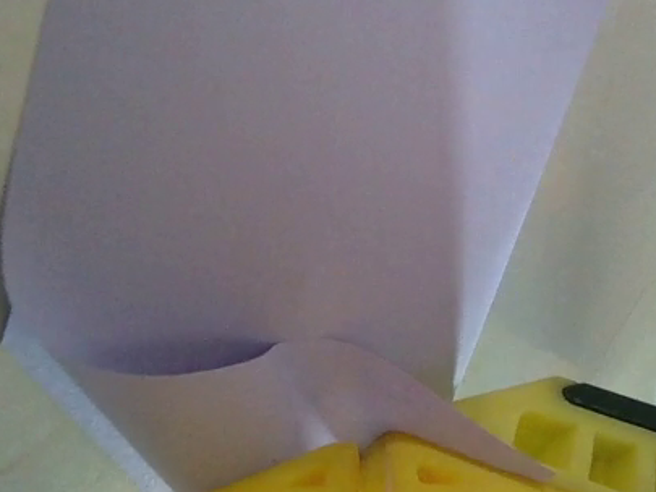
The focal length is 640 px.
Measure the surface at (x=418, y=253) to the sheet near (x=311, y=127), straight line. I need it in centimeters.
3.7 cm
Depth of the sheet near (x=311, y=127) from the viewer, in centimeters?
8.4 cm
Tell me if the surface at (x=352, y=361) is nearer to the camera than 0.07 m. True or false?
false
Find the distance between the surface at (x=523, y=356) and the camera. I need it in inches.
6.4 in
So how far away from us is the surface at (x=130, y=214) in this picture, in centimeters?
7.0 cm
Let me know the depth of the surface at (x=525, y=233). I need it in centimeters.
14.0 cm
